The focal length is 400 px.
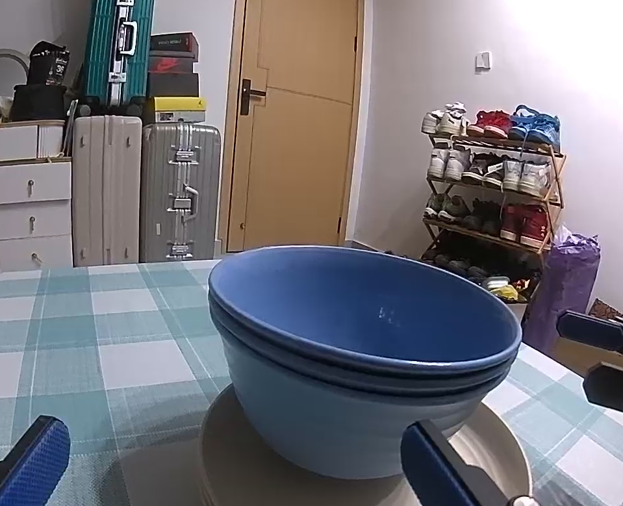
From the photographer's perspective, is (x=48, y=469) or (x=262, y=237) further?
(x=262, y=237)

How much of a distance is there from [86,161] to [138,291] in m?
1.495

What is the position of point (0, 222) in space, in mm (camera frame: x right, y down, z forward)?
(-1492, -203, 1512)

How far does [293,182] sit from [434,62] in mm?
1459

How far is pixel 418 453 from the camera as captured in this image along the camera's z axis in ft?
0.306

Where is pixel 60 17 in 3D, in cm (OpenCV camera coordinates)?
(-134.3, -145.8, 168.3)

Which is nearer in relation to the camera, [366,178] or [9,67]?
[9,67]

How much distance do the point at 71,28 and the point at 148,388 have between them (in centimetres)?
236.6

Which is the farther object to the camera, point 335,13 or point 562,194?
point 335,13

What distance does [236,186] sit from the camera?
2791 millimetres

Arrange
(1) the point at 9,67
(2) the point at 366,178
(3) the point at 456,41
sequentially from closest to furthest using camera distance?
(1) the point at 9,67
(3) the point at 456,41
(2) the point at 366,178

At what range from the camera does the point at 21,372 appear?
11.84 inches

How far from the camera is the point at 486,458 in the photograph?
25.1 centimetres

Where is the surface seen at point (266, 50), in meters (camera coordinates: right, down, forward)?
(-0.260, -1.480, 2.629)

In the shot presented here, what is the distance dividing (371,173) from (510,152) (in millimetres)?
1464

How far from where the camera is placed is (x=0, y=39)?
1504 millimetres

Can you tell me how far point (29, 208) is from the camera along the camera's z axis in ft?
5.199

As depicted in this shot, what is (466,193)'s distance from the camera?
2349 millimetres

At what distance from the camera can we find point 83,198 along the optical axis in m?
1.731

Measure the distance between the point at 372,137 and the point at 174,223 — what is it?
191.8 centimetres

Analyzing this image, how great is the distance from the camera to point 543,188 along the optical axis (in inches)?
71.06

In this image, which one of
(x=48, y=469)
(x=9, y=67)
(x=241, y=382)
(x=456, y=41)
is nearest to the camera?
(x=48, y=469)

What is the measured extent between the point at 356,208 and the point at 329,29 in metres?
1.538
